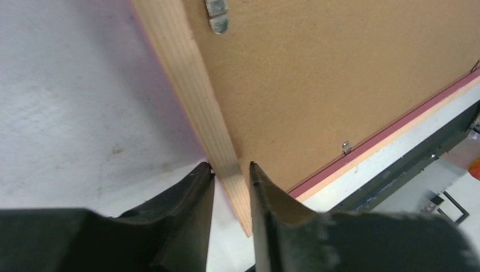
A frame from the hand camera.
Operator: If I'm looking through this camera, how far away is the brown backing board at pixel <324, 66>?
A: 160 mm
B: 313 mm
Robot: A
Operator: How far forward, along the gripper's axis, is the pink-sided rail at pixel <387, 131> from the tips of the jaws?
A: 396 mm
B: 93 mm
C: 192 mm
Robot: B
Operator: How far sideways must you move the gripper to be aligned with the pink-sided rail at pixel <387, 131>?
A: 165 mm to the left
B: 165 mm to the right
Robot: B
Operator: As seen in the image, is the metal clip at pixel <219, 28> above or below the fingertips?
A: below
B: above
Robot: B
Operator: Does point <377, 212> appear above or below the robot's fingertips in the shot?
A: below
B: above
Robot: A
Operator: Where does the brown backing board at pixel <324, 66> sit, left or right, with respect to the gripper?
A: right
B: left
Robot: A
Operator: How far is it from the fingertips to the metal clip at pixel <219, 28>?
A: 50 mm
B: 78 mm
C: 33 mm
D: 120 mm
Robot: B
